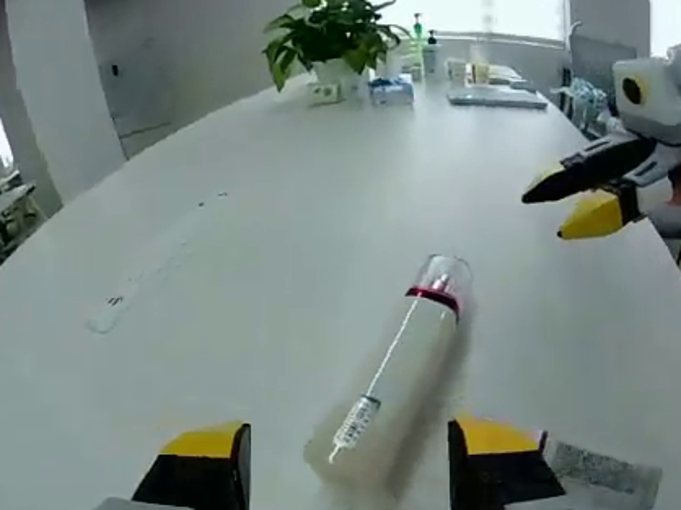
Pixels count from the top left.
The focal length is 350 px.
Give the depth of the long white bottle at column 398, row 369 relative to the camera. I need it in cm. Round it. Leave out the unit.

17

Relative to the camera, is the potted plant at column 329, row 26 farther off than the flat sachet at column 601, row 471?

yep

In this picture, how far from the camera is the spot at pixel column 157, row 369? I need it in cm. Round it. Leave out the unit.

24

